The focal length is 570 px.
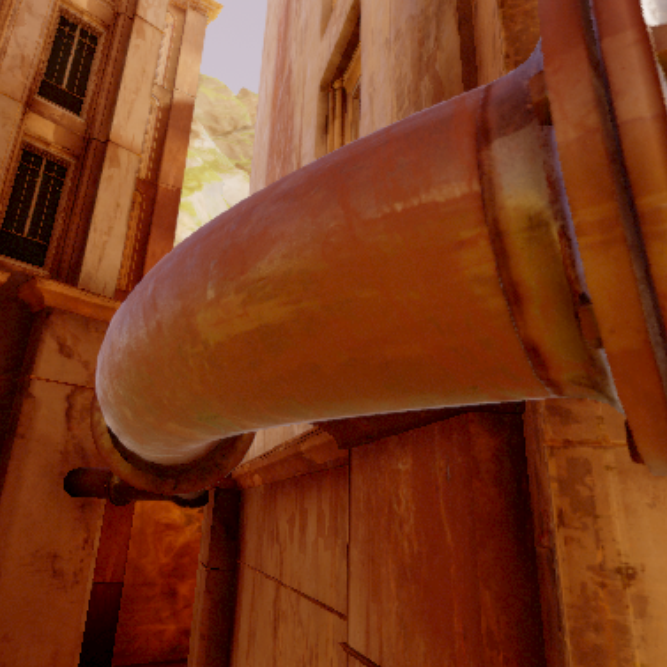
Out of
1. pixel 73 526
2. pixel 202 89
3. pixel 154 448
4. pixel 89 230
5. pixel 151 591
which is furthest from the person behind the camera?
pixel 202 89

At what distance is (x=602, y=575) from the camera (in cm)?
110

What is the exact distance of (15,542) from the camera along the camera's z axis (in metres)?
9.56

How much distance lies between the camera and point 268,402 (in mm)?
1101

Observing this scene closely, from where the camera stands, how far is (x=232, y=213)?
43.6 inches

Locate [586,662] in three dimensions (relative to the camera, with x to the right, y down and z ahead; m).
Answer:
(0.44, 0.57, 1.07)

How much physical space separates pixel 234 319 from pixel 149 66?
49.1 feet

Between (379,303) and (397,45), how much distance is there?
2525 mm

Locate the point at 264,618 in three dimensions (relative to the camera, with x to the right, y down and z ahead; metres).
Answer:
(-0.57, 2.25, 4.69)

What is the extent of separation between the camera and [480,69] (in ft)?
6.73

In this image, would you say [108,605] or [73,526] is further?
[108,605]

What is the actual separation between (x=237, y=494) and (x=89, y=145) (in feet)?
31.0

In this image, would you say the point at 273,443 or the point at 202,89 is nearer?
the point at 273,443

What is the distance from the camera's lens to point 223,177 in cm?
3209

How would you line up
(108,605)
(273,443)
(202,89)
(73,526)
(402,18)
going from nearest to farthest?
(402,18), (273,443), (73,526), (108,605), (202,89)

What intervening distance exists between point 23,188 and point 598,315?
13169 mm

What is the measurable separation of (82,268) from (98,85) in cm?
476

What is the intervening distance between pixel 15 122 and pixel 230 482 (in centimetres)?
923

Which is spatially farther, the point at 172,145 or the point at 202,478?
the point at 172,145

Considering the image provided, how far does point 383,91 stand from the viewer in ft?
11.6

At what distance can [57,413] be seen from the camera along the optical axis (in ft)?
34.1

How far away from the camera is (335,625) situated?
10.1 feet

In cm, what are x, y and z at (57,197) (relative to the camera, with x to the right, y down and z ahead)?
(-609, -303, 1194)
